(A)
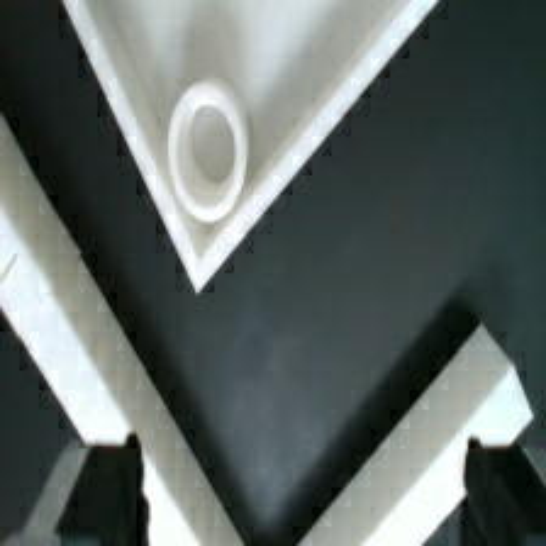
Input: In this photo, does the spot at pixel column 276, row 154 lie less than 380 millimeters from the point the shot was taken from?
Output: Yes
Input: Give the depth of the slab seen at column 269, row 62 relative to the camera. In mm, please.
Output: 181 millimeters
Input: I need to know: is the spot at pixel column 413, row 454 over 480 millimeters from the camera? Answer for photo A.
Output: No
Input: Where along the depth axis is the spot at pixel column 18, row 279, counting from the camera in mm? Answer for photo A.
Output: 169 millimeters
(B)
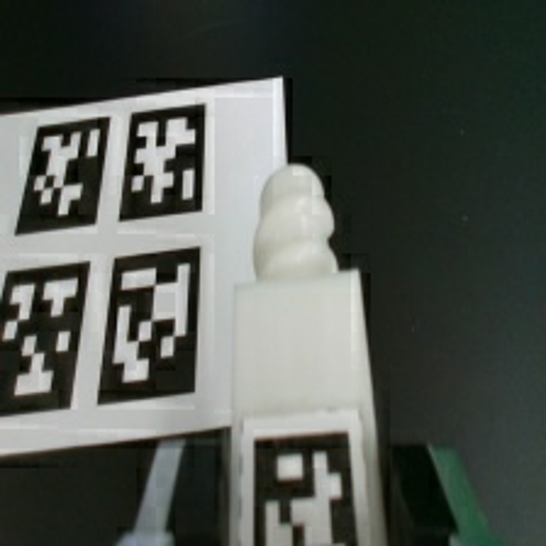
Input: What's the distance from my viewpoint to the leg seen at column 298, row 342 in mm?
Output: 84 millimeters
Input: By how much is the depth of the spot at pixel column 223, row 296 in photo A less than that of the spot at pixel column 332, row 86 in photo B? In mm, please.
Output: 39 millimeters
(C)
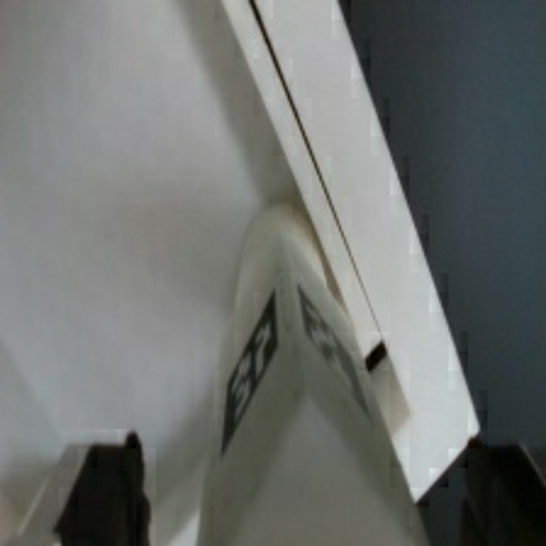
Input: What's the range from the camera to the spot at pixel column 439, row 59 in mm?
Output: 151 millimeters
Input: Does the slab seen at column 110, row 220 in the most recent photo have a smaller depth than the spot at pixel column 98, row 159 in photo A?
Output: Yes
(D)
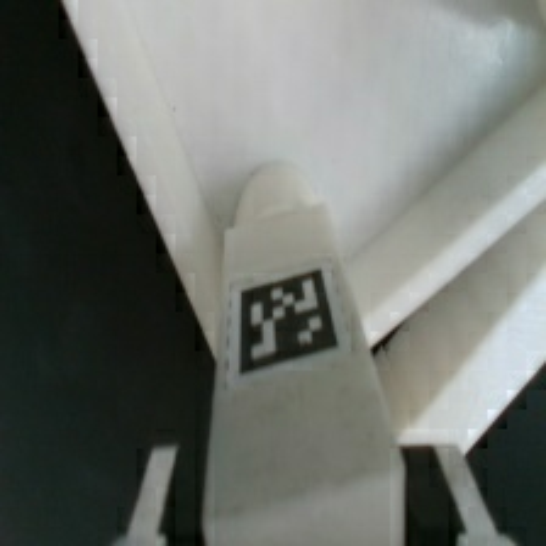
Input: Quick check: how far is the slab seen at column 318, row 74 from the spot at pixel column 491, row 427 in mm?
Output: 121 millimeters
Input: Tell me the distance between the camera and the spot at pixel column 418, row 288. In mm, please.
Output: 127 millimeters
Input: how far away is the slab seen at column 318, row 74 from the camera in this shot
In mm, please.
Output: 129 millimeters
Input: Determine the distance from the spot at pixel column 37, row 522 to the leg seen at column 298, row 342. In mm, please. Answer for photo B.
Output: 149 millimeters
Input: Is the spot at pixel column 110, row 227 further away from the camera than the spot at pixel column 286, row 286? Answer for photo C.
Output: Yes
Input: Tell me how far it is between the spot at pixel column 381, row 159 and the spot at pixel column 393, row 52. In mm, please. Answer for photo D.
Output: 21 millimeters
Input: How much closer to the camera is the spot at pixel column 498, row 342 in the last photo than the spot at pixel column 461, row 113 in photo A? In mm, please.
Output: 60 millimeters
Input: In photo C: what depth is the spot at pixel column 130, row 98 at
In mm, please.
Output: 148 millimeters
